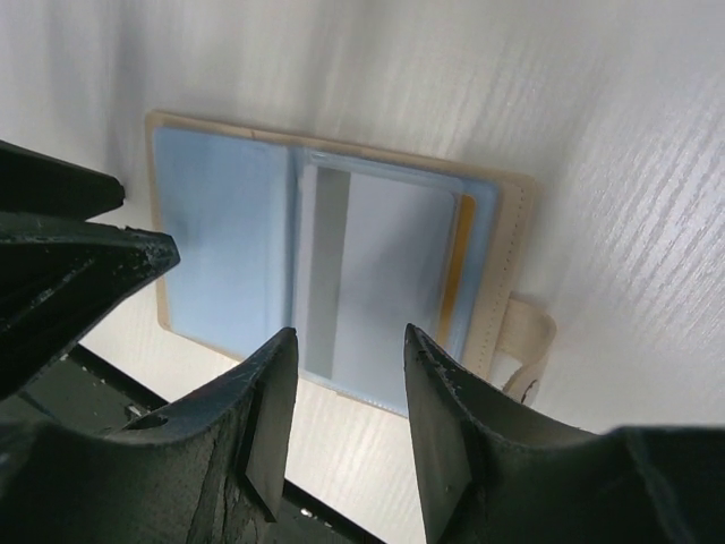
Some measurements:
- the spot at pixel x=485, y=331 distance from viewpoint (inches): 6
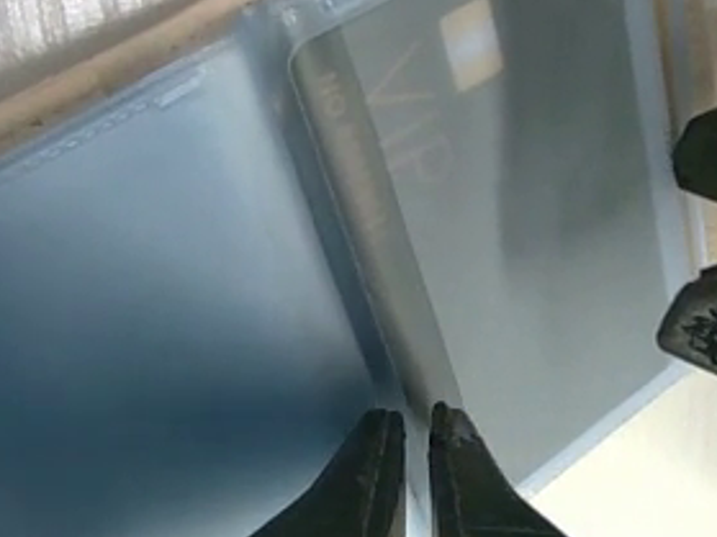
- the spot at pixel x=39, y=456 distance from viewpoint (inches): 5
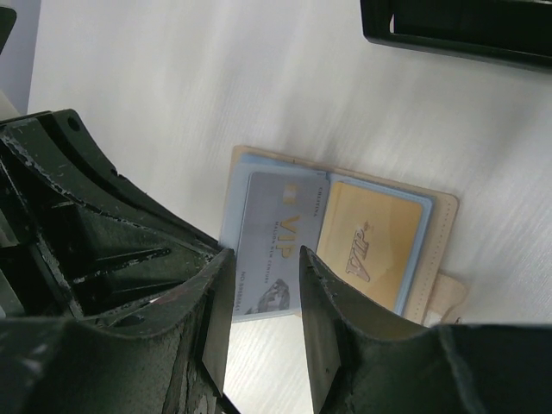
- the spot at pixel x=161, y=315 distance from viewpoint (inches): 3
